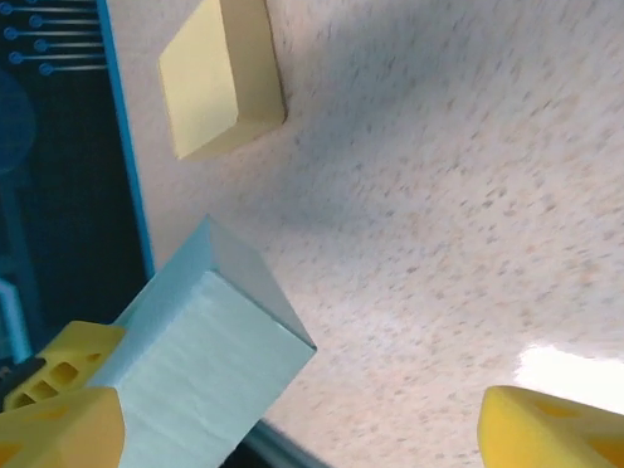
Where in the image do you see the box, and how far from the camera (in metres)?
(203,361), 0.142 metres

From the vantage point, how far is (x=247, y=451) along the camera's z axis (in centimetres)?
58.3

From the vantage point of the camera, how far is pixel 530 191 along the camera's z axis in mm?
228

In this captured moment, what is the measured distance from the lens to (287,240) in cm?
41.5

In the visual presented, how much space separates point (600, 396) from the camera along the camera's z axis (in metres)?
0.220

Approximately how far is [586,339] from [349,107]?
0.188 metres

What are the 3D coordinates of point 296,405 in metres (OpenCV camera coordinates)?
(-0.015, 0.160, 0.460)

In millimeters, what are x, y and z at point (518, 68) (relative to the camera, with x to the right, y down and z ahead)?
(92, -73, 220)

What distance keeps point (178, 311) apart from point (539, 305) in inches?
6.88

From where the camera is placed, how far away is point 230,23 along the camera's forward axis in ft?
1.155

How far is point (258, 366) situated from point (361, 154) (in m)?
0.200

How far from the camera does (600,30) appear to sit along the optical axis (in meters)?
0.190

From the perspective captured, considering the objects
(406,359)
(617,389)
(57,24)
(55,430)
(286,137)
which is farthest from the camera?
(57,24)

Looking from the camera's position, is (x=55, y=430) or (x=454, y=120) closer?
(x=55, y=430)

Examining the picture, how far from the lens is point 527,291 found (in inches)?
9.39

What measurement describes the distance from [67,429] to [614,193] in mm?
206

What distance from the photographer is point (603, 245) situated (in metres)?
0.206

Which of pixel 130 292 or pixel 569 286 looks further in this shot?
pixel 130 292
